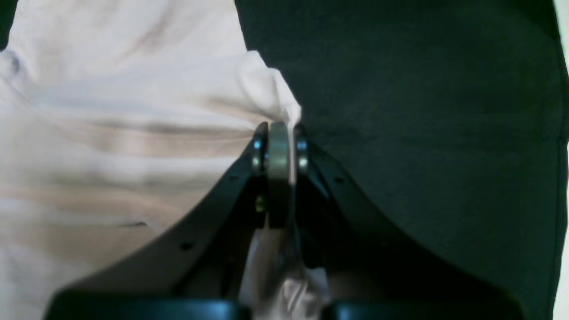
Measured from the camera, the T-shirt near (111, 134) is 15.7cm away.
Measured from the camera, the spot at (488, 148) is 19.8cm away.
Measured from the camera, the spot at (124, 74) is 16.5cm away.
Measured from the camera, the spot at (106, 106) is 15.8cm away.
Measured from the camera, the spot at (200, 92) is 16.0cm away.
Measured from the camera, the spot at (516, 182) is 19.8cm away.
Taking depth into account, the spot at (548, 40) and the T-shirt near (111, 134) are 35.0cm apart.
